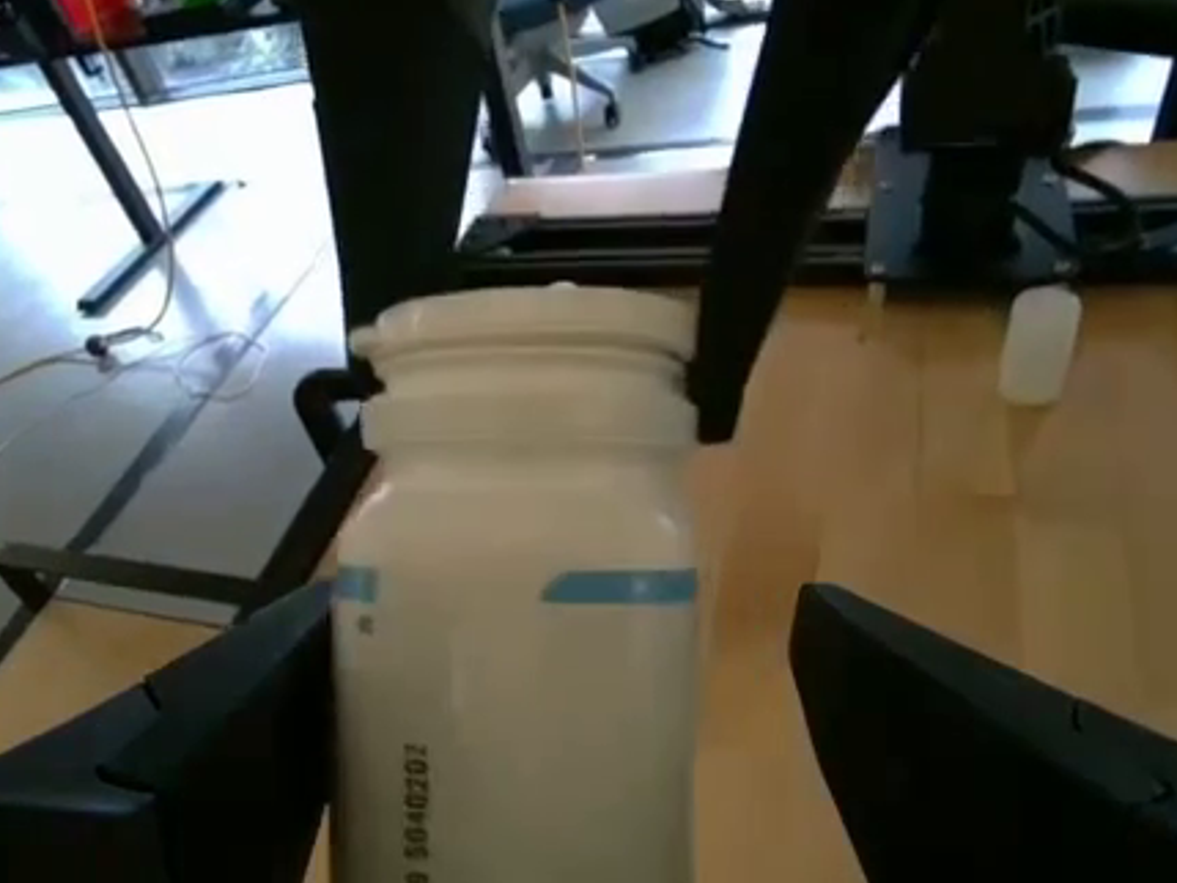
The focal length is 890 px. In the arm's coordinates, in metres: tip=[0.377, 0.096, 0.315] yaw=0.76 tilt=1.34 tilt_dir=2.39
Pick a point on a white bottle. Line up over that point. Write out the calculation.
White bottle: pixel (519, 582)
Going straight down, the gripper lands at: (580, 624)
Offset right in the image ~ -0.002 m
Offset up in the image ~ -0.018 m, ignoring height (the point only appears above the landing spot because of the viewpoint)
Image right, in the arm's axes = (cos(yaw), sin(yaw)) = (cos(0.76), sin(0.76)) = (0.725, 0.689)
Image up, in the arm's axes = (-sin(yaw), cos(yaw)) = (-0.689, 0.725)
Move = offset right * image right + offset up * image up = -0.002 * (0.725, 0.689) + (-0.018) * (-0.689, 0.725) = (0.011, -0.014) m
Target = tip + move = (0.377, 0.096) + (0.011, -0.014) = (0.388, 0.082) m
Distance to move = sqrt(0.011**2 + (-0.014)**2) = 0.018 m
Already lined up (within 0.02 m)? 0.018 < 0.02, so yes
